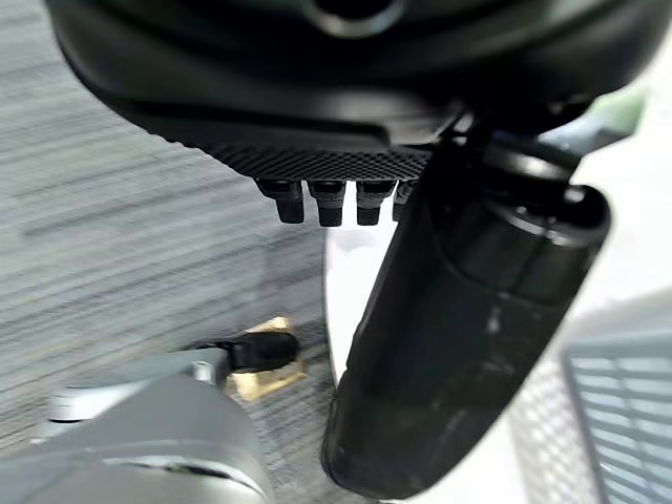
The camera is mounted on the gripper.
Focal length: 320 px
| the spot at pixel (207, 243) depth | 61 cm. |
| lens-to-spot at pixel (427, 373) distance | 6 cm. |
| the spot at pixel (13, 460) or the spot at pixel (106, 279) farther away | The spot at pixel (106, 279). |
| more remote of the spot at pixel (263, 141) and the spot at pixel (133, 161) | The spot at pixel (133, 161). |
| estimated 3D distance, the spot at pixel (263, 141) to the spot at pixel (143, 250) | 63 cm. |
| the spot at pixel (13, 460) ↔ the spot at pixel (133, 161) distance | 63 cm. |
